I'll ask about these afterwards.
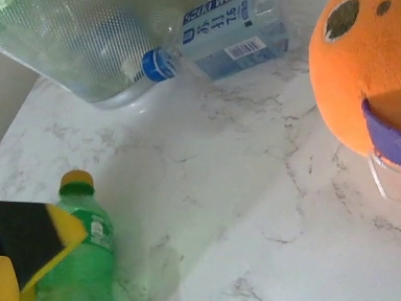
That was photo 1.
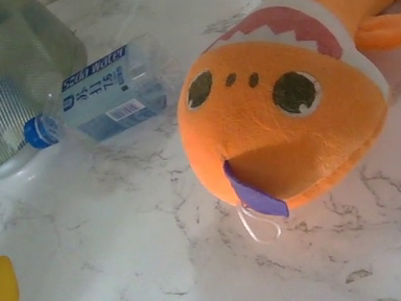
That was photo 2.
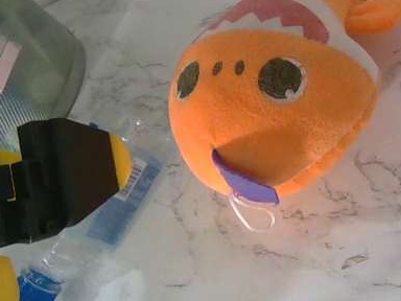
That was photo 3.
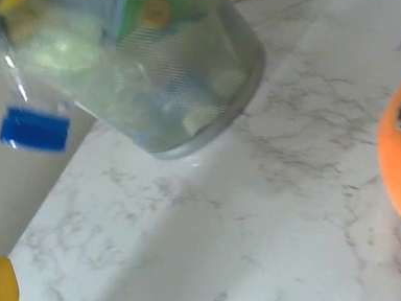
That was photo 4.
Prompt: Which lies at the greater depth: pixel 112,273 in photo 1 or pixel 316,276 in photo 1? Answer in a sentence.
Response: I'd go with pixel 112,273 in photo 1.

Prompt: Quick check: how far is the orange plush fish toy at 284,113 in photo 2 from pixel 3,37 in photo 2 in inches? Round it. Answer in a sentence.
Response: They're about 12 in apart.

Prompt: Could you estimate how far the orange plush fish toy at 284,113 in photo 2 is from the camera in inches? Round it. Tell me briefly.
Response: Looks like 8 in.

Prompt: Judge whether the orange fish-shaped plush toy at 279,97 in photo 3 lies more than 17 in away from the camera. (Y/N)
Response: N

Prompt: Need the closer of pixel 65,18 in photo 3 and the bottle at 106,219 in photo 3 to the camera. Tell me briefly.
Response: Looks like the bottle at 106,219 in photo 3.

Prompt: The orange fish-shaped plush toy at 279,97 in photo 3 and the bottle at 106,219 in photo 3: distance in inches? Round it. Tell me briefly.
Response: About 8 in, straight-line.

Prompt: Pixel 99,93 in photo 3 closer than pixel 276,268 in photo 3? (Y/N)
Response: N

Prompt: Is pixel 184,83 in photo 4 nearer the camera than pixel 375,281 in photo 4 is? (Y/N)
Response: N

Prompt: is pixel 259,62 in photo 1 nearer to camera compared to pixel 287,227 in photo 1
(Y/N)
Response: N

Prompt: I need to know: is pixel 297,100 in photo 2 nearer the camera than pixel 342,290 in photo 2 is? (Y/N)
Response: Y

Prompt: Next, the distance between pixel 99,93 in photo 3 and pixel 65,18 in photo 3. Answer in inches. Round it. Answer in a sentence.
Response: The distance is about 8 in.

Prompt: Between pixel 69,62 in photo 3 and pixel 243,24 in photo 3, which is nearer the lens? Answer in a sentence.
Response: It looks like pixel 243,24 in photo 3 is nearer.

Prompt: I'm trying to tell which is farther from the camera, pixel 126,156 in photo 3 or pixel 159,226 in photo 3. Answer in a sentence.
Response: Pixel 159,226 in photo 3 is farther.

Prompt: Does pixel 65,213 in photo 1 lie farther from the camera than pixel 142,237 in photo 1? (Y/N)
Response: N

